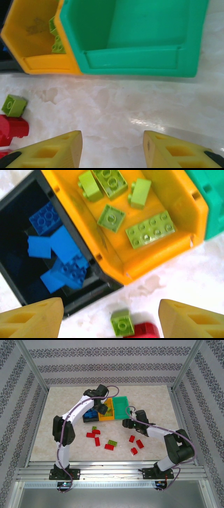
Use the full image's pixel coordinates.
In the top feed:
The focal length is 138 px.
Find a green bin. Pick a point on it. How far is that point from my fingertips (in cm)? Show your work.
Where the fingertips would meet: pixel (113, 137), depth ≈ 9.3 cm
Green bin: pixel (140, 59), depth ≈ 12.8 cm
Forward = object depth − fingertip depth = 12.8 − 9.3 = 3.5 cm
Right of the fingertips ≈ 2.5 cm
Down from the fingertips ≈ -5.9 cm
Total distance = √(forward² + right² + down²) = √(3.5² + 2.5² + (-5.9)²) = 7.3 cm
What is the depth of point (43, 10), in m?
0.238
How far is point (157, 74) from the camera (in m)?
0.127
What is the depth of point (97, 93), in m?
0.188
